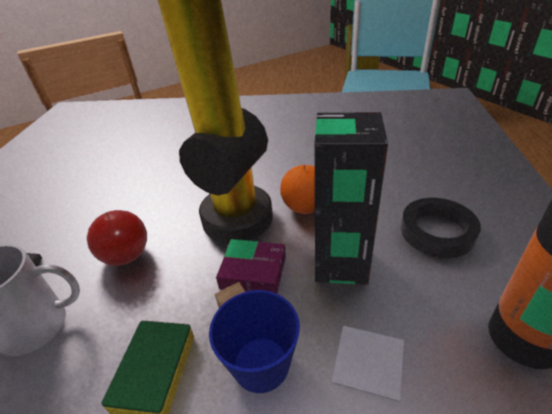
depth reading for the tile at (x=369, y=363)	40.8 centimeters
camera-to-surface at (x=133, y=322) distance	47.4 centimeters
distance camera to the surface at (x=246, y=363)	41.6 centimeters
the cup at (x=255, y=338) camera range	43.7 centimeters
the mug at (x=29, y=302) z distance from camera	42.5 centimeters
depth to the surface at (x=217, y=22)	41.1 centimeters
